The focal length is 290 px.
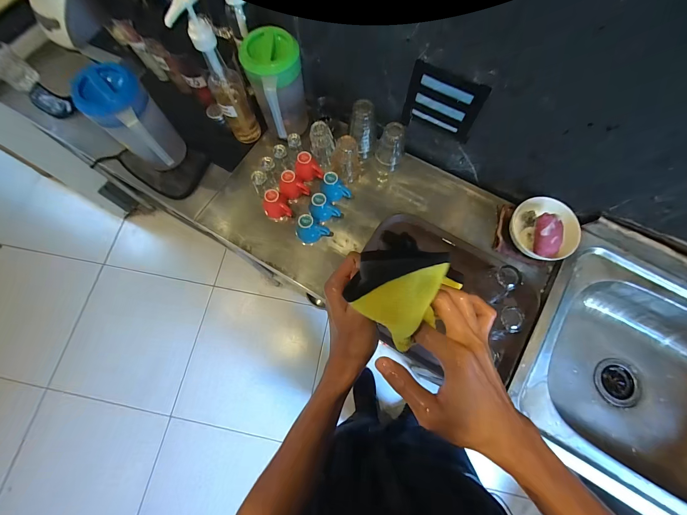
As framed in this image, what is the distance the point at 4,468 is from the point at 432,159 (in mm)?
2103

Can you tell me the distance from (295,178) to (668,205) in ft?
2.51

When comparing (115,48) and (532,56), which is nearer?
(532,56)

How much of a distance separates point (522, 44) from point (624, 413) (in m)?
0.86

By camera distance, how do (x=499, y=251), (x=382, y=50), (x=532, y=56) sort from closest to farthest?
1. (x=532, y=56)
2. (x=382, y=50)
3. (x=499, y=251)

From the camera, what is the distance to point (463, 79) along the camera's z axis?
1.797 ft

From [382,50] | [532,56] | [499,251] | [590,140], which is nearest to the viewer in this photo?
[532,56]

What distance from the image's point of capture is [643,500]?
1.810 ft

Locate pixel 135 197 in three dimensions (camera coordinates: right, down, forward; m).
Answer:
(-1.090, -0.313, 1.521)

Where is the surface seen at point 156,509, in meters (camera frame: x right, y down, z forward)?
(-0.766, 1.034, 1.190)

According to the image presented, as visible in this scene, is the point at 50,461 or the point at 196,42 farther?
the point at 50,461

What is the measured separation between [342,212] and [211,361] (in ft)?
3.58

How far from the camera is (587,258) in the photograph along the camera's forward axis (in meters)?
0.68

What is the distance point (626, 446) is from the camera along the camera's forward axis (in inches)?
27.56

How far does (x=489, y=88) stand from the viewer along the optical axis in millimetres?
538

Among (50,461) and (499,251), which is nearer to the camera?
(499,251)

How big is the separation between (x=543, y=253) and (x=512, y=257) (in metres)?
0.07

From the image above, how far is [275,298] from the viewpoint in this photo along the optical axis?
1.47 metres

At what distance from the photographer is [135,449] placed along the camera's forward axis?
1.26m

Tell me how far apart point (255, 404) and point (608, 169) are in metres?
1.47

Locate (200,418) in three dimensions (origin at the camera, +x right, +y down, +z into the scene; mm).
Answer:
(-645, 727, 1311)

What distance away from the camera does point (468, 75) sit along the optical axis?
537 mm

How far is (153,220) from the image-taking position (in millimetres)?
1650
